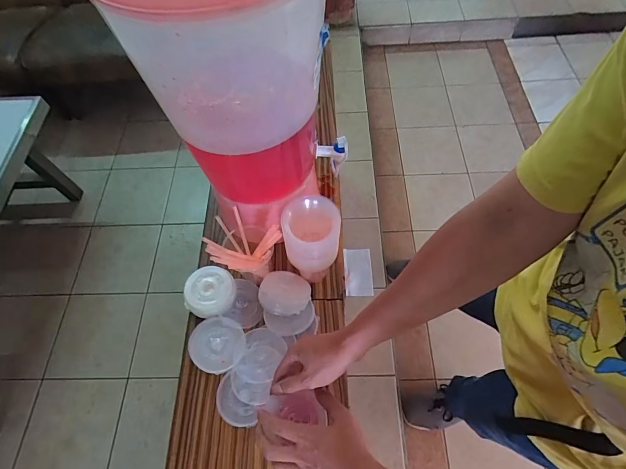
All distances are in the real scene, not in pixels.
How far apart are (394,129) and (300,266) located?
136.7 centimetres

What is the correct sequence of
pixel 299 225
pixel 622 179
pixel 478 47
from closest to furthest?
pixel 622 179 < pixel 299 225 < pixel 478 47

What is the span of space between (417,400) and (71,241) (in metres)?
1.444

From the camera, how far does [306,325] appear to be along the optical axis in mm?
651

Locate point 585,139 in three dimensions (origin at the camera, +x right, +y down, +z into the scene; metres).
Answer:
(0.213, -0.075, 0.279)

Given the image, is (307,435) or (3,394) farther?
(3,394)

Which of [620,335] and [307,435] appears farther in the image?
[307,435]

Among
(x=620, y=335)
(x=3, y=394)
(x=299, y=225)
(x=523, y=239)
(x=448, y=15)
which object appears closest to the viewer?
(x=620, y=335)

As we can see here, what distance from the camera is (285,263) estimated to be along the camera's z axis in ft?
2.260

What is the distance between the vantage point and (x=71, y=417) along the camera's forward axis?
1.167m

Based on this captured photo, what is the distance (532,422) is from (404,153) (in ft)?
4.502

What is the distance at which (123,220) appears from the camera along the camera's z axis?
157.1 cm

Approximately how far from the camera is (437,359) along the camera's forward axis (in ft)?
4.067

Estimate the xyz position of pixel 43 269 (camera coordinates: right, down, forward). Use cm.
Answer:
(-105.5, 13.7, 140.1)

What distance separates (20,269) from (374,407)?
142.9 centimetres

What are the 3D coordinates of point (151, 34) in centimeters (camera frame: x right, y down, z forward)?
(-15.1, -18.8, 33.6)

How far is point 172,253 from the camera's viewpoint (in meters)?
1.390

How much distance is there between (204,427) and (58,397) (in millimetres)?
932

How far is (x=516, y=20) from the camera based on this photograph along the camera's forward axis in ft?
6.755

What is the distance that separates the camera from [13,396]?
1.221m

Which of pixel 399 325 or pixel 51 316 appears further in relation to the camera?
pixel 51 316

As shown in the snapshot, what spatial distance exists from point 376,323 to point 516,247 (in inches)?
7.29

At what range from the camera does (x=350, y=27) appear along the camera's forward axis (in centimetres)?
203.4
